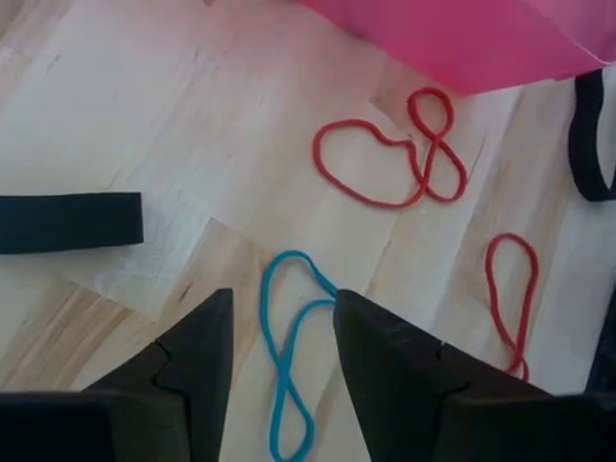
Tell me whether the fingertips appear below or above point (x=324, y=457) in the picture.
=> Above.
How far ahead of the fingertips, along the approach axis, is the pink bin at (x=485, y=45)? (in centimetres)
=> Roughly 10.7 centimetres.
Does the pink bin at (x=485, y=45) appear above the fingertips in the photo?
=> Yes.
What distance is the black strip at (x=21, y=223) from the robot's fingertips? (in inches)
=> Roughly 3.6 inches.
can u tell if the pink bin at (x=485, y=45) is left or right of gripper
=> Right.
